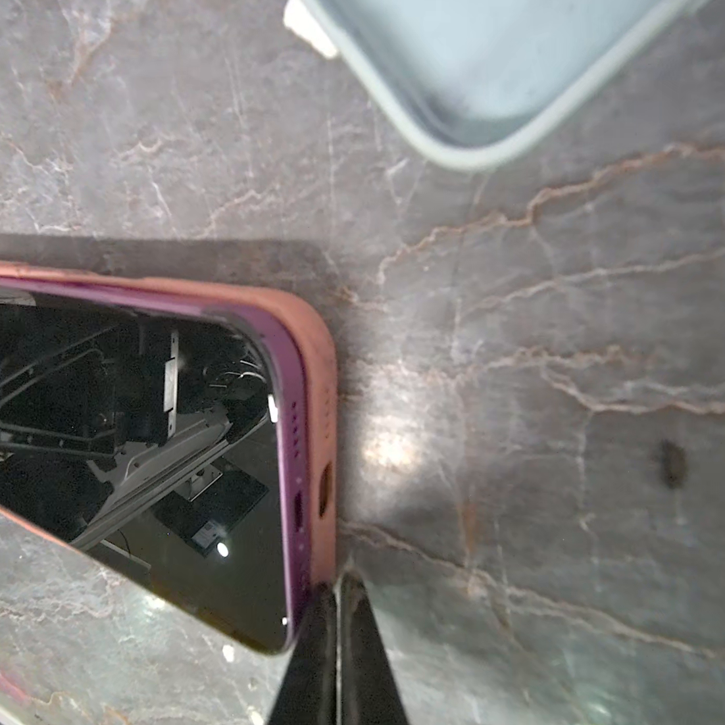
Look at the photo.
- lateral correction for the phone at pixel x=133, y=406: Left
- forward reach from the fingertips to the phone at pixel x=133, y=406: 2.0 centimeters
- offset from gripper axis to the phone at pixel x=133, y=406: Left: 4.3 centimeters / up: 3.4 centimeters
